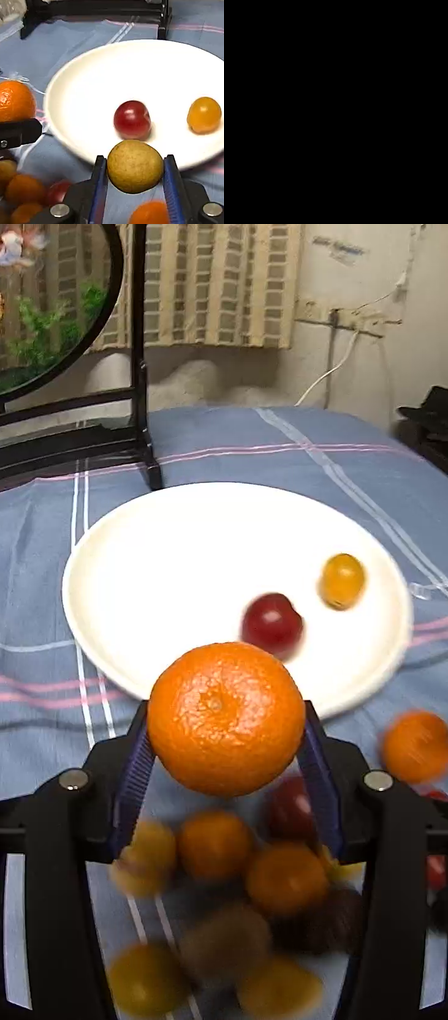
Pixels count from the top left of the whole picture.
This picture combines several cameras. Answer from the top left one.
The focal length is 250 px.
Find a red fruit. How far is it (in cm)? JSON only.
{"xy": [132, 120], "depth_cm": 26.4}
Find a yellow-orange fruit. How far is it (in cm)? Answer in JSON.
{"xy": [204, 115], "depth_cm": 26.6}
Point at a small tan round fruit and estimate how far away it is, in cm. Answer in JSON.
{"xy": [135, 166], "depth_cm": 11.1}
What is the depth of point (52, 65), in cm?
42.5
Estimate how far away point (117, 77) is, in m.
0.381
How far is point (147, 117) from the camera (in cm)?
27.1
